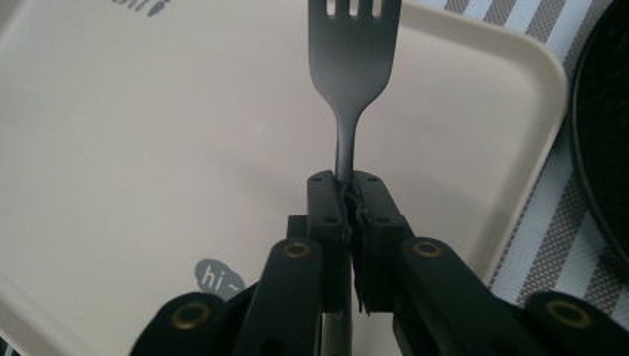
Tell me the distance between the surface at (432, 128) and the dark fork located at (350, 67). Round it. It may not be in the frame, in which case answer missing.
10cm
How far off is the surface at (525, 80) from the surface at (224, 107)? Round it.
17cm
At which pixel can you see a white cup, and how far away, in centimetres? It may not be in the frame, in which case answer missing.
missing
